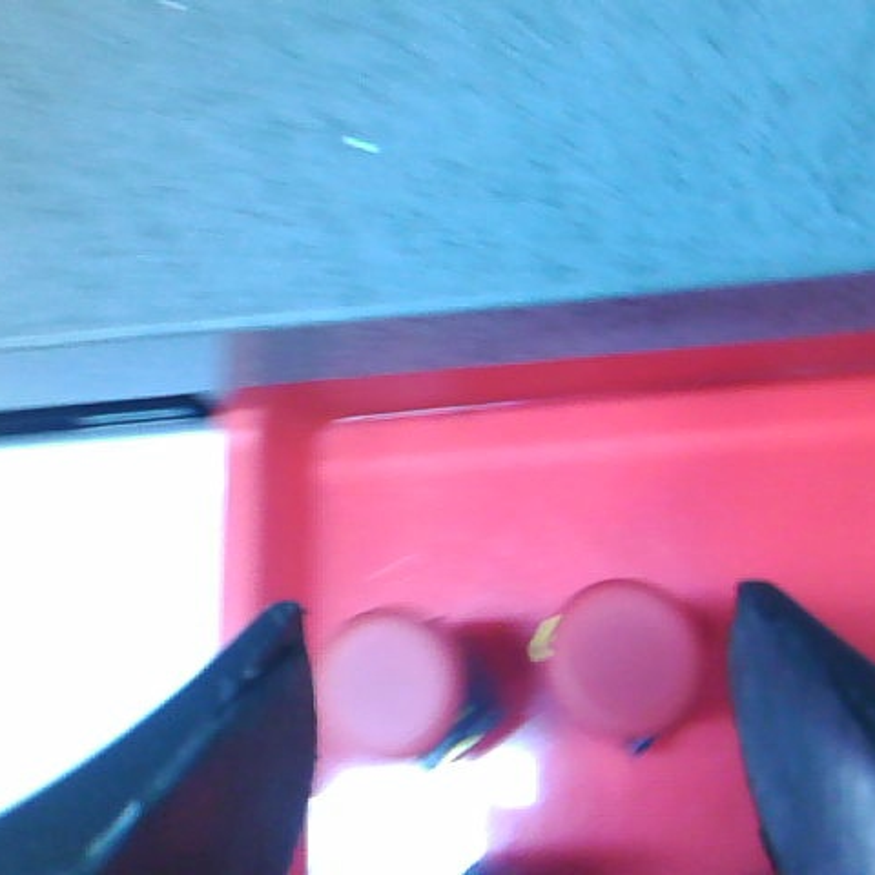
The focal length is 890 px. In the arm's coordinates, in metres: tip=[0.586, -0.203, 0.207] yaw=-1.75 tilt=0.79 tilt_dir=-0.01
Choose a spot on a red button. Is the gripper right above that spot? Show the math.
Red button: pixel (627, 642)
Spot straight below the gripper: (600, 729)
Gap right in the image ~ 0.009 m
Gap up in the image ~ 0.019 m
Image right, in the arm's axes = (cos(yaw), sin(yaw)) = (cos(-1.75), sin(-1.75)) = (-0.178, -0.984)
Image up, in the arm's axes = (-sin(yaw), cos(yaw)) = (0.984, -0.178)
Move = gap right * image right + gap up * image up = 0.009 * (-0.178, -0.984) + 0.019 * (0.984, -0.178) = (0.017, -0.012) m
Target = tip + move = (0.586, -0.203) + (0.017, -0.012) = (0.603, -0.215) m
Length of the move = sqrt(0.017**2 + (-0.012)**2) = 0.021 m
Lined up (within 0.02 m)? 0.021 >= 0.02, so no
